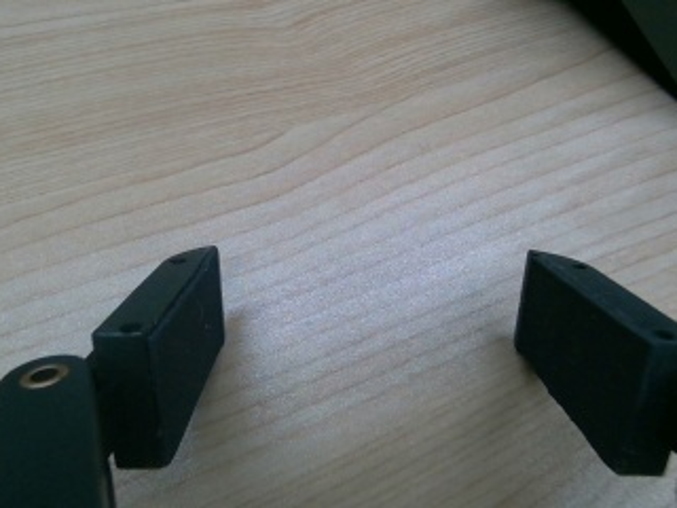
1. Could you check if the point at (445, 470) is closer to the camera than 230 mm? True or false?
True.
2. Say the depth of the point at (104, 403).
66 mm.
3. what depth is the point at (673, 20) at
137 mm.
